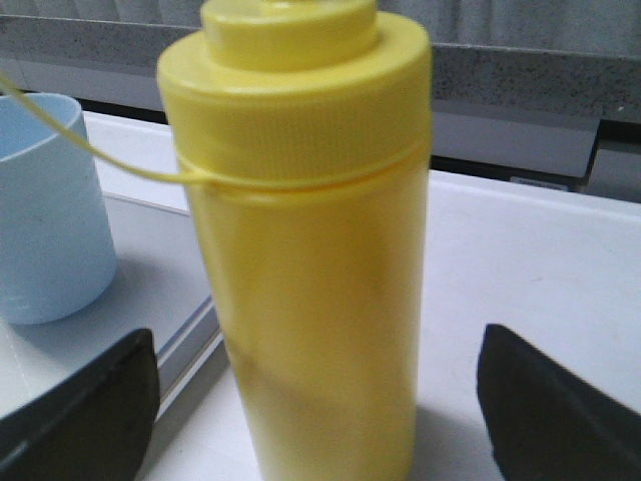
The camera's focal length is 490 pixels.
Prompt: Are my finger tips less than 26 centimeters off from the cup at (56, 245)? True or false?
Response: True

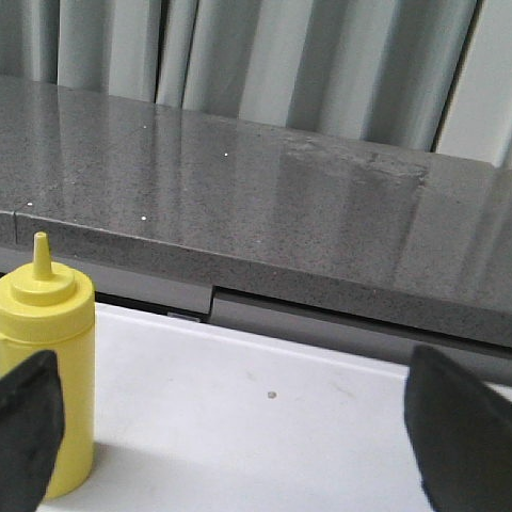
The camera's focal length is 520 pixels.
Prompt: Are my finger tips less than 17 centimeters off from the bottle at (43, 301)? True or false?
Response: False

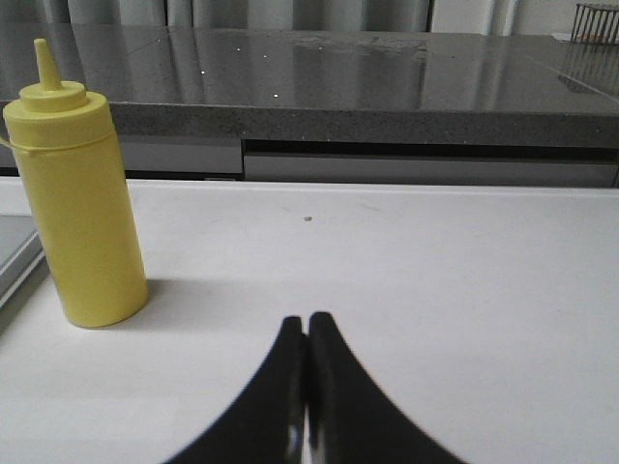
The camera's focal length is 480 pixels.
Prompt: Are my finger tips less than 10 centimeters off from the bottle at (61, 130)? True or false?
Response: False

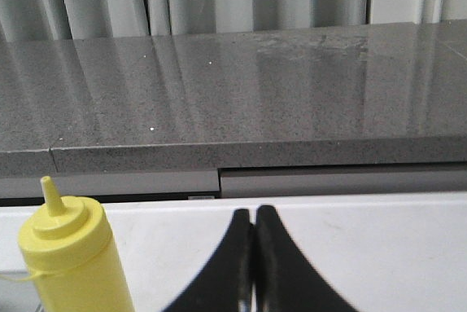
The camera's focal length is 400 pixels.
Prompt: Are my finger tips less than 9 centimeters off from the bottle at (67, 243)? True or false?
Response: False

